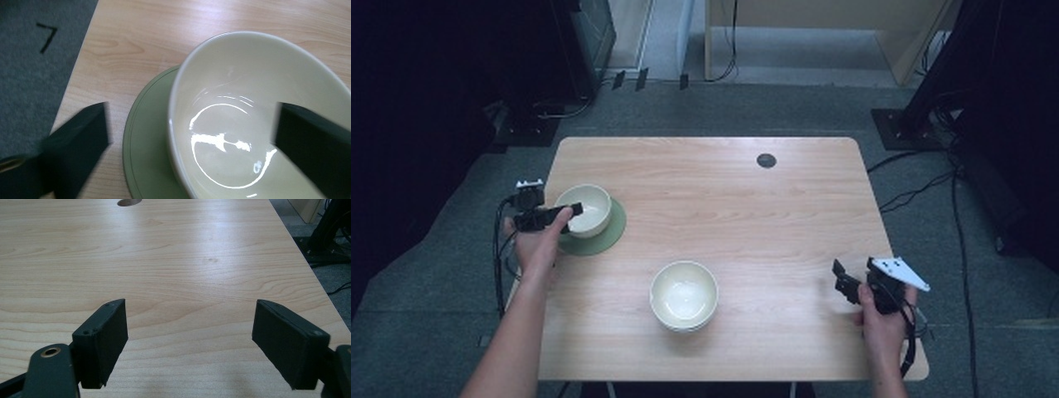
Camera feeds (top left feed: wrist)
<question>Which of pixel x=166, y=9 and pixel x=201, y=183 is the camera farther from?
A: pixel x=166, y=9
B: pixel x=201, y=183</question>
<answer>A</answer>
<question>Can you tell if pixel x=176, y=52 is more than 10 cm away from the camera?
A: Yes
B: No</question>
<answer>A</answer>
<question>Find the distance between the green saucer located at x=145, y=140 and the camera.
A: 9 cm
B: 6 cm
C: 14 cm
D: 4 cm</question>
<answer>C</answer>
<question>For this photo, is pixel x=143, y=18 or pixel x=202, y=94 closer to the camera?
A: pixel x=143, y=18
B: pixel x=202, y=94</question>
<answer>B</answer>
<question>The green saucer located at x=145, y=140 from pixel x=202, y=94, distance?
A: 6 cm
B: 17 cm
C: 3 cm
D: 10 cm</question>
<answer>A</answer>
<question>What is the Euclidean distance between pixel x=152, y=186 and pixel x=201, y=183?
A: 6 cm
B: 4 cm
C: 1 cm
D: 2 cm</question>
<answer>B</answer>
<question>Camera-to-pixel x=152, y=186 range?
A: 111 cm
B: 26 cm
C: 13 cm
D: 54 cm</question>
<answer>C</answer>
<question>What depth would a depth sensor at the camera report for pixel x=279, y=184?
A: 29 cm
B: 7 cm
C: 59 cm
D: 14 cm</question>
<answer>D</answer>
